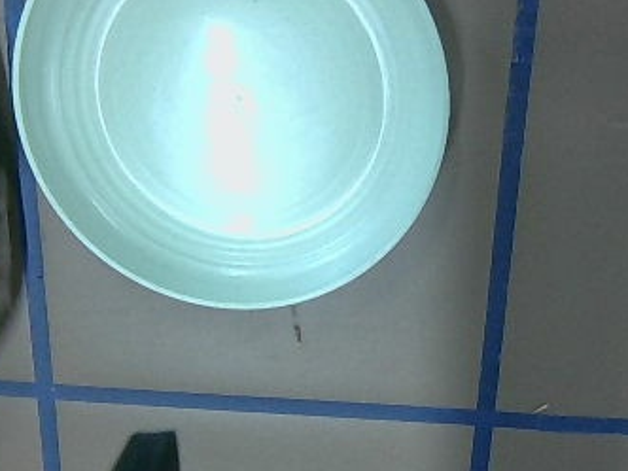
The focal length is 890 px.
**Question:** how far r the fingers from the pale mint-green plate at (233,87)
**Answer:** My estimate: 28.6 centimetres.

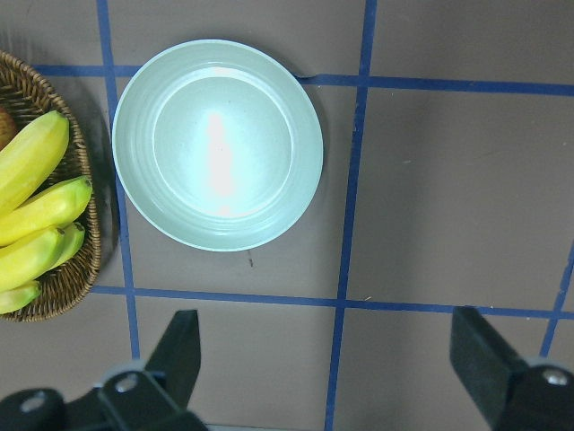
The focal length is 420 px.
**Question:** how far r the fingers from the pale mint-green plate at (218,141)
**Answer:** My estimate: 28.1 centimetres.

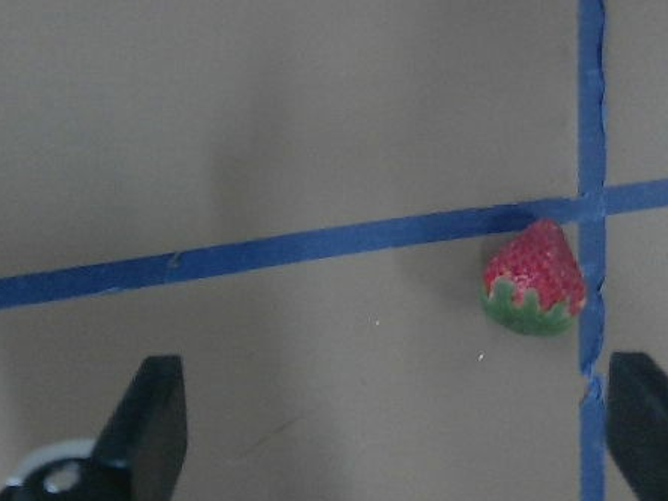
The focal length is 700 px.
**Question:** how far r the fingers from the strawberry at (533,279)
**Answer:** My estimate: 7.0 centimetres.

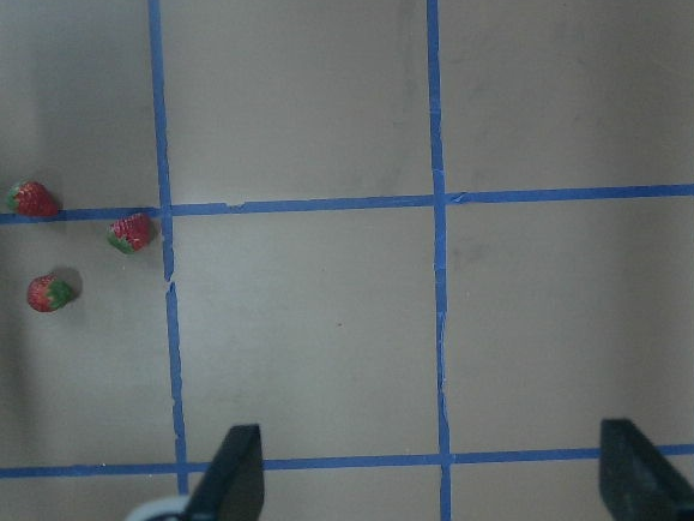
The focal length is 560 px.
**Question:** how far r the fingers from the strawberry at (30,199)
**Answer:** My estimate: 44.6 centimetres.

